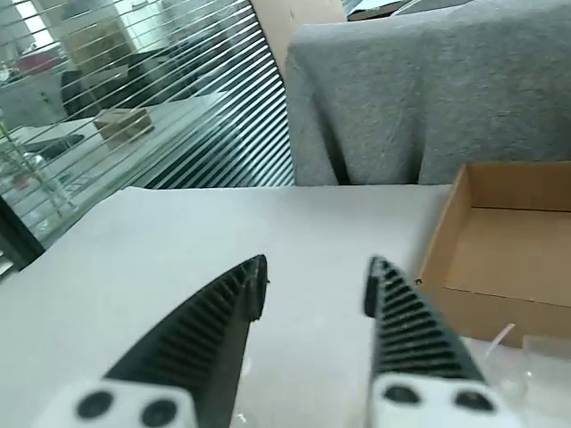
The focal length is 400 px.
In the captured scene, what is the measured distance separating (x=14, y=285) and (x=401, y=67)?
0.64 metres

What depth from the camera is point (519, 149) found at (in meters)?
0.42

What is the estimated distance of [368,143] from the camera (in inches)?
20.01

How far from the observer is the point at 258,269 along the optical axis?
126 millimetres

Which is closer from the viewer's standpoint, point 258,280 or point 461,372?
point 461,372

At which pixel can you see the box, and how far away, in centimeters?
(482, 311), 30.6 centimeters

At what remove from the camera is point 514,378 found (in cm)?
28.0

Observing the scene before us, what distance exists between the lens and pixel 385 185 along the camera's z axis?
0.54 m

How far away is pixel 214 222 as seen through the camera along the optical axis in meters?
0.60

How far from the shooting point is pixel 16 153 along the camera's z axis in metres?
0.74

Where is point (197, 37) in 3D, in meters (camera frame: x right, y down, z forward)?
(-0.261, -0.470, 1.074)

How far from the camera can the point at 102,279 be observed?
55.8 centimetres

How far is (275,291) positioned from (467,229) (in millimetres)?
215

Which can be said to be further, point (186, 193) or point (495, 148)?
point (186, 193)

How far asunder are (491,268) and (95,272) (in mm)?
511

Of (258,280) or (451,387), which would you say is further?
(258,280)

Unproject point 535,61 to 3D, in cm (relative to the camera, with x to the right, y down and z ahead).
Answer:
(21.5, -13.7, 36.1)

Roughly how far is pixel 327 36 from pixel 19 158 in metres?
0.63
